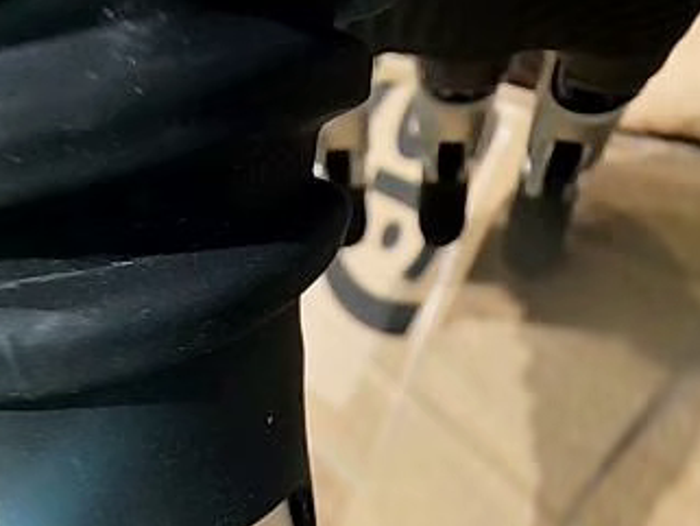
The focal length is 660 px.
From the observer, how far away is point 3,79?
46 mm

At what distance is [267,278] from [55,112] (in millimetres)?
20

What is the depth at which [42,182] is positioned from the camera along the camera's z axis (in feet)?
0.155

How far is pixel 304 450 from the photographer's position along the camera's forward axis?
2.85 inches

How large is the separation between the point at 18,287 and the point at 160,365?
13 millimetres

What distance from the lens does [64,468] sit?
0.194 feet

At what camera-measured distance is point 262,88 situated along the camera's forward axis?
0.052 metres

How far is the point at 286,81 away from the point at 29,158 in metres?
0.020

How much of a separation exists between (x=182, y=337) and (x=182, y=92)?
1.9 centimetres

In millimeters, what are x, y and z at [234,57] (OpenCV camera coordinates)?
(-9, -15, 51)

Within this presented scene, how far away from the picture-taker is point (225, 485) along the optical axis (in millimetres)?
63

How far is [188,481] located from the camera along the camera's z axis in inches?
2.40

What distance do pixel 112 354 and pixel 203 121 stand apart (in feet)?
0.065

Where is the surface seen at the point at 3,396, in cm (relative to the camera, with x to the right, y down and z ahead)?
(-2.9, 1.1, 5.4)

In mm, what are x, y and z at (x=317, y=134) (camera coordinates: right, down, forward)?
(-3, -12, 63)

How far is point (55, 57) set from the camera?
0.153 ft

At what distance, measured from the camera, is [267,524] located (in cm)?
6.7
